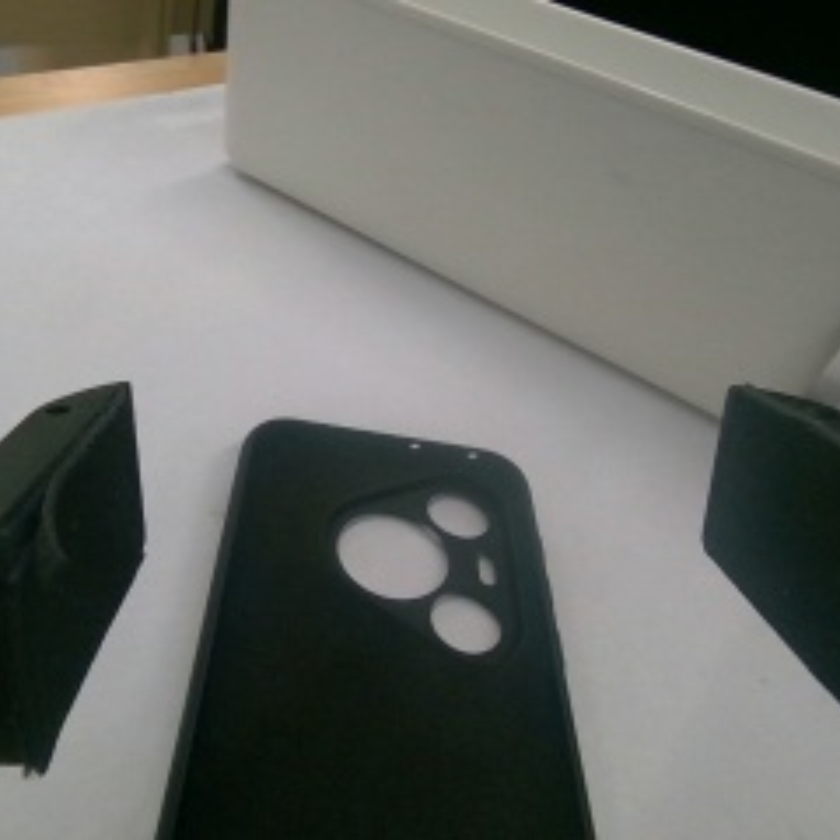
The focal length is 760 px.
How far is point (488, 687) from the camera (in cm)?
16.7
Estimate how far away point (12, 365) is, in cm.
22.3
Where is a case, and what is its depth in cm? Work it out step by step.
Position in the image: (376, 645)
Endpoints: (204, 630), (558, 630)
Size in pixels = 558 − 204 = 354 px
True size ≈ 8.2 cm
Distance = focal length × true size / size in pixels = 760 × 8.2 / 354 = 17.6 cm
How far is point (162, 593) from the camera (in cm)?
17.5
